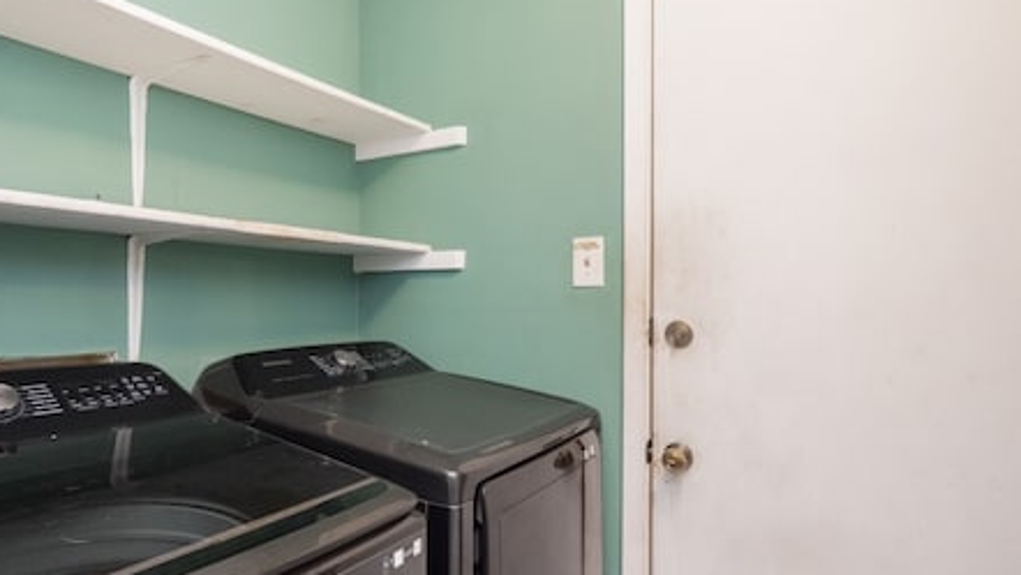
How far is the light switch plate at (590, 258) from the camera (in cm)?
165.0
